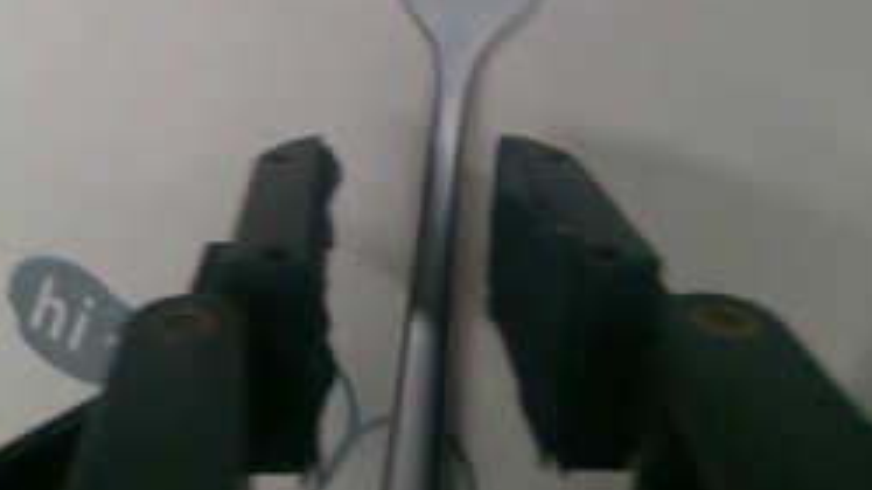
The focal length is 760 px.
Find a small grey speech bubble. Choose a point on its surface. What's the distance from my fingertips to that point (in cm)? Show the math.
Where the fingertips would meet: pixel (405, 198), depth ≈ 11.2 cm
Small grey speech bubble: pixel (71, 313), depth ≈ 13.8 cm
Ahead = object depth − fingertip depth = 13.8 − 11.2 = 2.6 cm
Right of the fingertips ≈ -5.9 cm
Down from the fingertips ≈ 2.3 cm
Straight-line distance = √(ahead² + right² + down²) = √(2.6² + (-5.9)² + 2.3²) = 6.8 cm
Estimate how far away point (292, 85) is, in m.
0.129
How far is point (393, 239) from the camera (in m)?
0.125
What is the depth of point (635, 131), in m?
0.116
